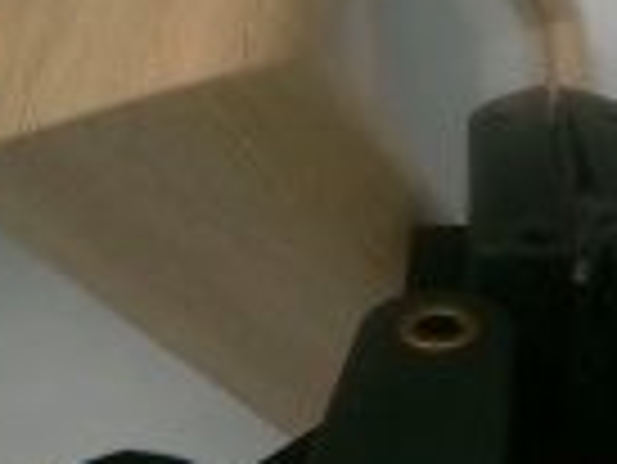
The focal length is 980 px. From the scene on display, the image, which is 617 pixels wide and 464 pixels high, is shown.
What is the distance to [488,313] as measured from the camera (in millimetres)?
73

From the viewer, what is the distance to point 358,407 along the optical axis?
6.5cm

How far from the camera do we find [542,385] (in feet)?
0.260

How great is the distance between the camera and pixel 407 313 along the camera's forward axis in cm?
7.4

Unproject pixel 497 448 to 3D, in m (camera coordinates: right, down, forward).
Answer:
(0.012, 0.013, 0.060)

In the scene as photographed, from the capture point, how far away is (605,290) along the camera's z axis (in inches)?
2.98

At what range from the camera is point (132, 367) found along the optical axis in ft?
0.646

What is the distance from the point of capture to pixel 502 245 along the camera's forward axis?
7.7cm

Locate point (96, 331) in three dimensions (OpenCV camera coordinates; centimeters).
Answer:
(-4.0, 1.9, 20.3)

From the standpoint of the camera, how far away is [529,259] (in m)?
0.076

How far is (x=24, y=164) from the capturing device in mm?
80
